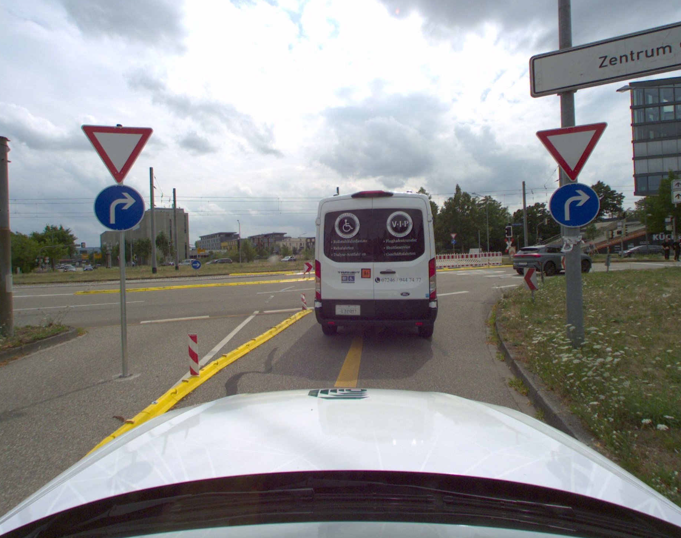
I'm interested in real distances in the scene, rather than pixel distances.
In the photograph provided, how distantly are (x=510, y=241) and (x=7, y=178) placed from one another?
33366mm

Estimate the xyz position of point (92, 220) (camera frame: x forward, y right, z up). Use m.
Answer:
(4.76, -3.36, 0.65)

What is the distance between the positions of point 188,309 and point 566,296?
404 inches

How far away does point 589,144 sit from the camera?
481cm

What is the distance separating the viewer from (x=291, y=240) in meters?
58.4

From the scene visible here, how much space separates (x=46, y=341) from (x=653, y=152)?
8252cm

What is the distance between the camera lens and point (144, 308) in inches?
420

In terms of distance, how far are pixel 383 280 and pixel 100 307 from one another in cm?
1007

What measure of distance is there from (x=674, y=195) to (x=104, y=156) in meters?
25.8

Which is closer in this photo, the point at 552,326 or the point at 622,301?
the point at 552,326

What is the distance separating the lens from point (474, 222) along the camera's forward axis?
62.2 metres

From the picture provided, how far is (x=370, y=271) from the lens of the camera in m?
5.55

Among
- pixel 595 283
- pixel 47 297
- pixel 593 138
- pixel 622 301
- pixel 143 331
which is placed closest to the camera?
pixel 593 138

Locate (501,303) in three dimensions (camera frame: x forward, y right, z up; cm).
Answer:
(859, 379, -79)

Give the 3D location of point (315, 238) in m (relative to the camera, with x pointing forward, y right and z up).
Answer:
(5.74, -0.40, 0.49)

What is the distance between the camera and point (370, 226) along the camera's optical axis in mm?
5517

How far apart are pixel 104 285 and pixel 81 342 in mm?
15052

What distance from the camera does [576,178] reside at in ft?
16.9

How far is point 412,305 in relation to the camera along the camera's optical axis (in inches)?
216

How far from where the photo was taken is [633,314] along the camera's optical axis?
6895 millimetres

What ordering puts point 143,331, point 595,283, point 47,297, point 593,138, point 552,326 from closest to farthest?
point 593,138, point 552,326, point 143,331, point 595,283, point 47,297

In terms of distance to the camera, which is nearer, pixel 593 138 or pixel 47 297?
pixel 593 138

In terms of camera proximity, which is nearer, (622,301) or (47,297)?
(622,301)
